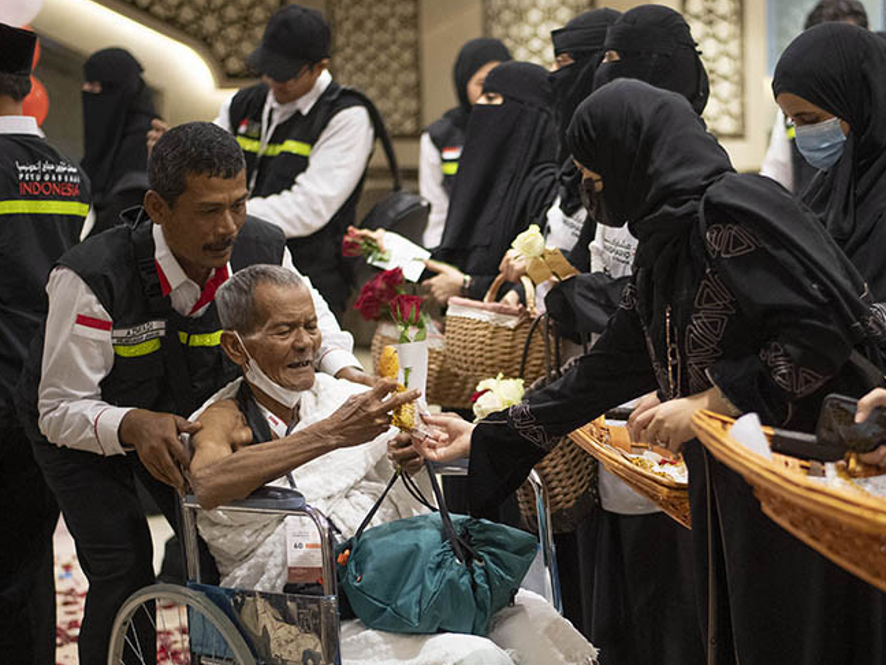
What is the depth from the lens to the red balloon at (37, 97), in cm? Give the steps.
Edge pixels: (32, 75), (38, 126)
Actual size across the line of sight ≈ 18.4 cm
Size in pixels = sqrt((38 - 32)^2 + (126 - 75)^2) = 51 px
Focal length ≈ 1450 px
Depth = focal length * actual size / size in pixels = 1450 * 18.4 / 51 = 523.1 cm
